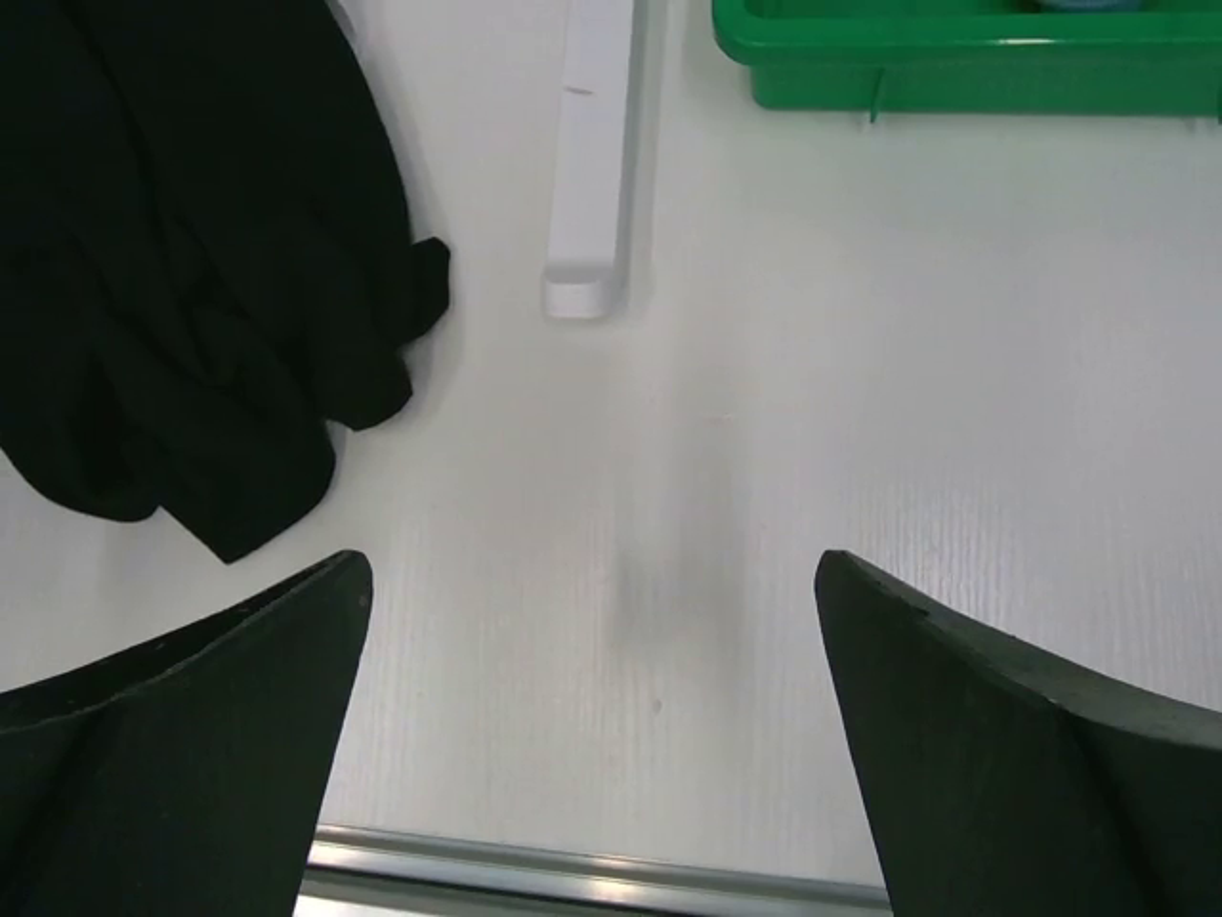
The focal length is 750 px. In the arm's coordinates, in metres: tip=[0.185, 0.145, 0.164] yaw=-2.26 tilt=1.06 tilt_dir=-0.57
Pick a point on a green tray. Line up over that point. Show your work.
Green tray: at (842, 56)
Going straight down, the gripper lands at: (676, 581)
Offset right in the picture: about 0.067 m
Offset up in the picture: about 0.177 m
Picture right, in the arm's axes = (cos(yaw), sin(yaw)) = (cos(-2.26), sin(-2.26)) = (-0.636, -0.772)
Picture up, in the arm's axes = (-sin(yaw), cos(yaw)) = (0.772, -0.636)
Move = offset right * picture right + offset up * picture up = 0.067 * (-0.636, -0.772) + 0.177 * (0.772, -0.636) = (0.094, -0.164) m
Goal = tip + move = (0.185, 0.145) + (0.094, -0.164) = (0.279, -0.019) m
Distance to move = sqrt(0.094^2 + (-0.164)^2) = 0.189 m
Lined up before moving (within 0.02 m)? 0.189 >= 0.02, so no
